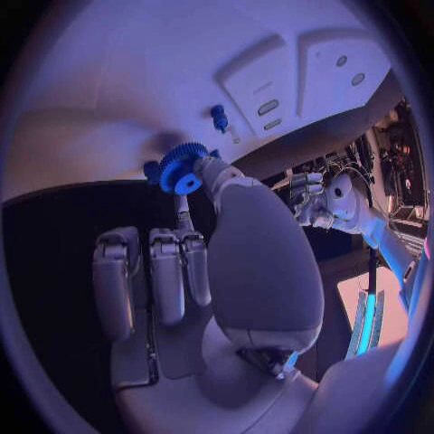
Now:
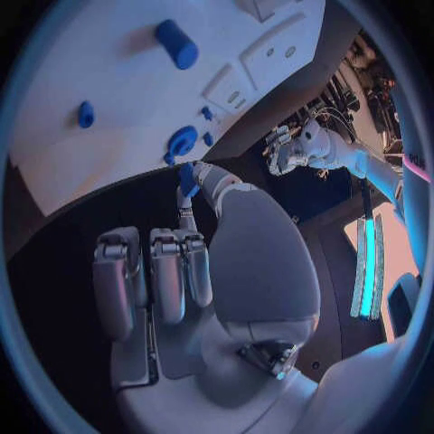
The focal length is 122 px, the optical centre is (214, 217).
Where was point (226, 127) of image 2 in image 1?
[242, 151]
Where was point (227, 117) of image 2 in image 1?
[250, 137]
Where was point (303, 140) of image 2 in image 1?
[330, 196]
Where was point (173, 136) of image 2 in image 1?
[157, 138]
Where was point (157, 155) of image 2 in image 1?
[134, 161]
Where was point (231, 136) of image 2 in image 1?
[245, 163]
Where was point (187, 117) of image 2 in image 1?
[184, 112]
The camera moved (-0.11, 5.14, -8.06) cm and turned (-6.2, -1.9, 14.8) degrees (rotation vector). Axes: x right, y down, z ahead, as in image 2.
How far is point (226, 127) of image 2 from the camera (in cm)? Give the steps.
Same point in image 1: (242, 151)
Lens distortion: too large to triangulate
Estimated depth: about 27.9 cm
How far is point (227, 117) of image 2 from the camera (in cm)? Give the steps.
Same point in image 1: (250, 137)
Lens distortion: too large to triangulate
Estimated depth: about 23.2 cm
